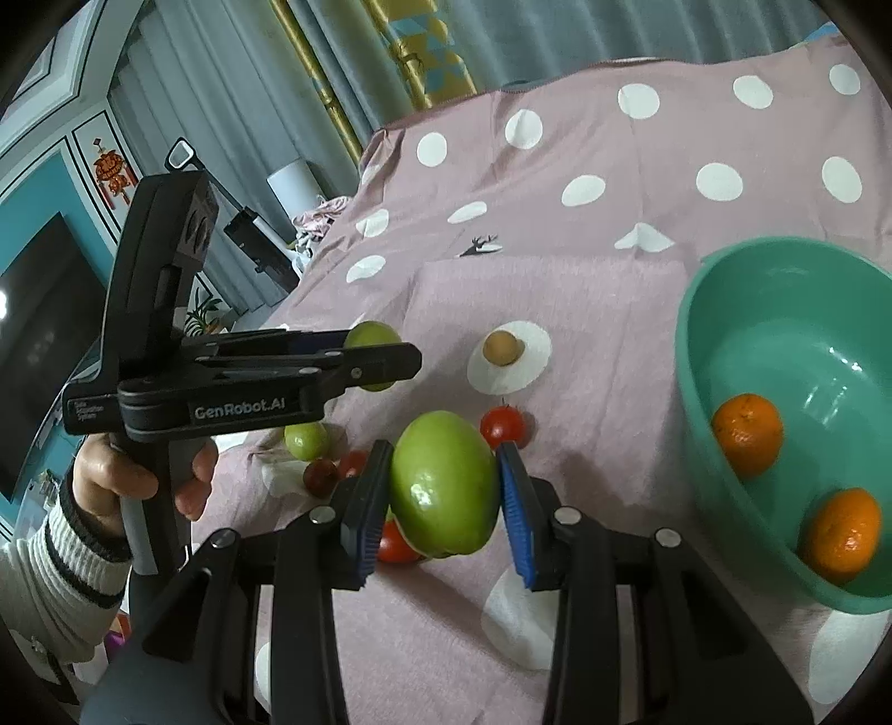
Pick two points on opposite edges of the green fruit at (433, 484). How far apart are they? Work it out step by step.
Real size ≈ 3.3 cm
Endpoints: (391, 484), (499, 484)
Size in pixels = 499 - 391 = 108 px
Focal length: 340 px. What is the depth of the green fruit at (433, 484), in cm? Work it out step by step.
Distance from the camera = focal length × real size / size in pixels = 340 × 3.3 / 108 = 10.4 cm
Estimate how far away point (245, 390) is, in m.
0.097
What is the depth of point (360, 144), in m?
0.991
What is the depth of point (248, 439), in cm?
31.7
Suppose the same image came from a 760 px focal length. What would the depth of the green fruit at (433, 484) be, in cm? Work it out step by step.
Distance from the camera = focal length × real size / size in pixels = 760 × 3.3 / 108 = 23.2 cm
